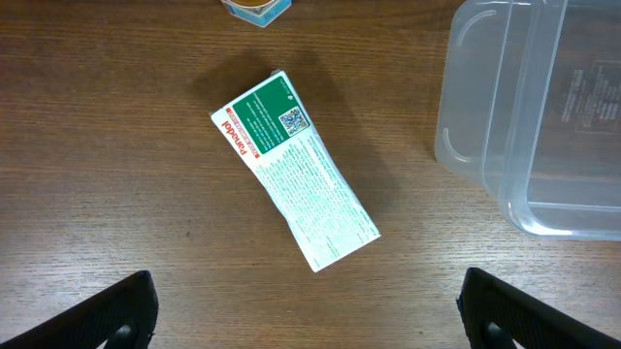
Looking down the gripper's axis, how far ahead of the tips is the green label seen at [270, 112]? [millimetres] About 111 mm.
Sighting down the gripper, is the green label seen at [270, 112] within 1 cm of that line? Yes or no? No.
